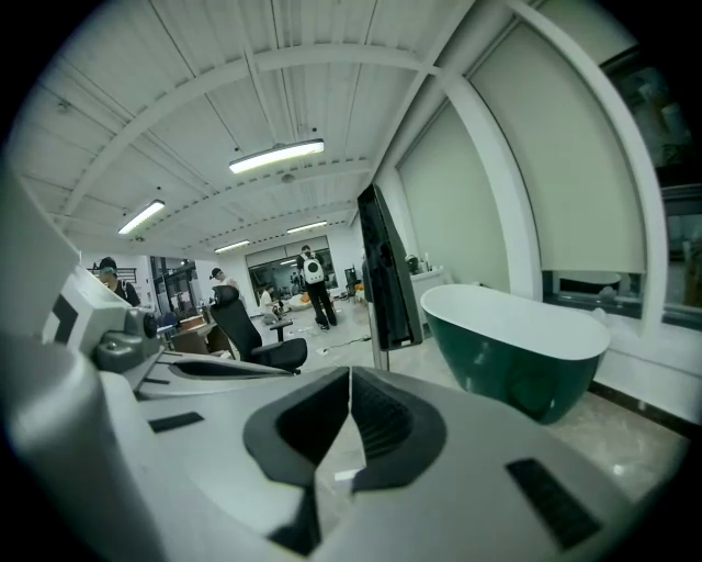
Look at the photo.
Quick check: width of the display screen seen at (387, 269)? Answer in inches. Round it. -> 2
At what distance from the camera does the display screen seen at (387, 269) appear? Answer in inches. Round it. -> 8
